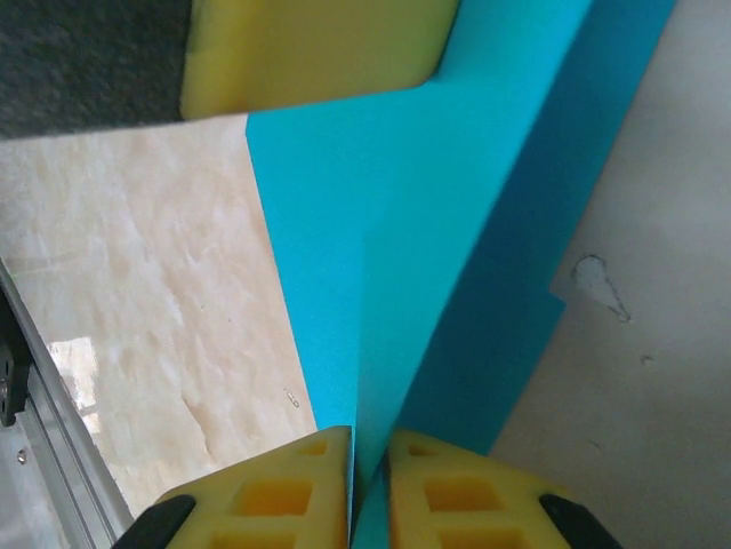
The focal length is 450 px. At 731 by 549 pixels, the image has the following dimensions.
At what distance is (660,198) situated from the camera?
0.07 m

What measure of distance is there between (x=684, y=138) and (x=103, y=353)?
0.23 m

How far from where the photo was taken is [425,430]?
91 millimetres

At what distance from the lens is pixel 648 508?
0.236 ft

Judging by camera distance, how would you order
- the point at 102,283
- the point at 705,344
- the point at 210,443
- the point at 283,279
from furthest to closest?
the point at 102,283
the point at 210,443
the point at 283,279
the point at 705,344

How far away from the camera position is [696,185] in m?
0.07

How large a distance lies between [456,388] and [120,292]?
16.9cm

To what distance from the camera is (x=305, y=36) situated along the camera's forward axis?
0.04 metres

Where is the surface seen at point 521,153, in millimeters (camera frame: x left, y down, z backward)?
(-25, -20, -72)

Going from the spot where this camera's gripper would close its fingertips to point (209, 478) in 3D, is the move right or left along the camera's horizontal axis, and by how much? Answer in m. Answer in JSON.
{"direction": "left", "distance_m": 0.025}

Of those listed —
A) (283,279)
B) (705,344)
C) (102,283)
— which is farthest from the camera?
(102,283)

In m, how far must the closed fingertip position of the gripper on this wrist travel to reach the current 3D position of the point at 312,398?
0.03

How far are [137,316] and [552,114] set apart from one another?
17.6 centimetres

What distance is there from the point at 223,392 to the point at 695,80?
0.14 m

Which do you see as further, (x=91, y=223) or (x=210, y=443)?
(x=91, y=223)

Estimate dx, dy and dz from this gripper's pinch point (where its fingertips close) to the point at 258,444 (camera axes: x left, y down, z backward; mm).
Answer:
(34, 16, -45)

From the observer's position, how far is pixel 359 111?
9.6 cm

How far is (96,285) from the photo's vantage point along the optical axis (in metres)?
0.21

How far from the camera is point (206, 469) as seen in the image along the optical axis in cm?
15.9

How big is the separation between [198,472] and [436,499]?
12.3 cm

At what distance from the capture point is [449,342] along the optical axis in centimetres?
8.6

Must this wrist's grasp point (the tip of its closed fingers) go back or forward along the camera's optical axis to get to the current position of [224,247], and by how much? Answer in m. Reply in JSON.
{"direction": "forward", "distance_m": 0.051}

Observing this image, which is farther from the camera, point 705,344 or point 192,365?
point 192,365

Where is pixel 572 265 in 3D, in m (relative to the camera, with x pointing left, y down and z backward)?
(-0.036, -0.002, -0.077)

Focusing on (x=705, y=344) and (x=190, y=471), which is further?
(x=190, y=471)

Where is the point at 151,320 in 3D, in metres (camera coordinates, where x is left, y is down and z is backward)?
(0.086, 0.017, -0.180)

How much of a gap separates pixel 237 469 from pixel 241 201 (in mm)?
86
